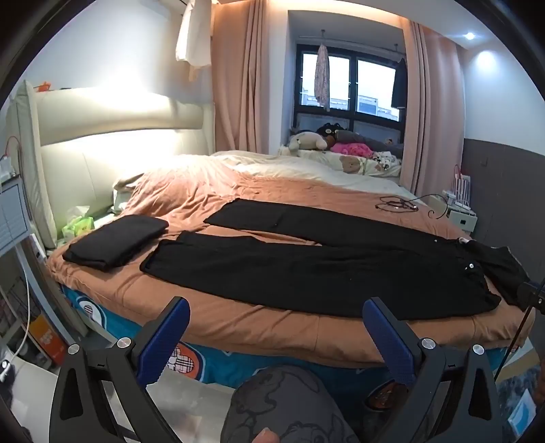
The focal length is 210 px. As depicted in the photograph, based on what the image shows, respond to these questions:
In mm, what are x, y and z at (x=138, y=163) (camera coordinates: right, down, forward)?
(-687, -365, 867)

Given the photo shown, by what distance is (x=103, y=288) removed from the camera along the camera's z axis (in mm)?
315

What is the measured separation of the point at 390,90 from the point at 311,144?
4.965ft

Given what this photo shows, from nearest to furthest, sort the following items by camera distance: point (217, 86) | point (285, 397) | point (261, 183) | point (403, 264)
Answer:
point (285, 397)
point (403, 264)
point (261, 183)
point (217, 86)

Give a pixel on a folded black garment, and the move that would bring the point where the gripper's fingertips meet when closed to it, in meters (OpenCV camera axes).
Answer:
(118,240), offset (-0.395, -0.021, 0.297)

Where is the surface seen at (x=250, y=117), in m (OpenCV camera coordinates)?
(-0.188, -0.972, 1.528)

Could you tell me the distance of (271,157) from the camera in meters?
1.471

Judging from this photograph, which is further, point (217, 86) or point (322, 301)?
point (217, 86)

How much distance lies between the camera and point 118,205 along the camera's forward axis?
2.280 ft

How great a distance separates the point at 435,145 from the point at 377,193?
0.980 m

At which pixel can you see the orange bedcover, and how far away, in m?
(259, 327), 0.290 m

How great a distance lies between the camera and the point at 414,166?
1.386 metres

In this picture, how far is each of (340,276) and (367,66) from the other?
2734 millimetres

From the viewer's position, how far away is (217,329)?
0.946 ft

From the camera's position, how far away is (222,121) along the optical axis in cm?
156.7

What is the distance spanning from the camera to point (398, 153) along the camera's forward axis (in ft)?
5.268

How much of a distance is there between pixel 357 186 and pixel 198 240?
1028 millimetres

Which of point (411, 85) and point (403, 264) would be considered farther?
point (411, 85)

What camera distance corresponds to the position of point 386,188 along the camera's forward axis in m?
1.238

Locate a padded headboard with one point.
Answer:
(102,143)
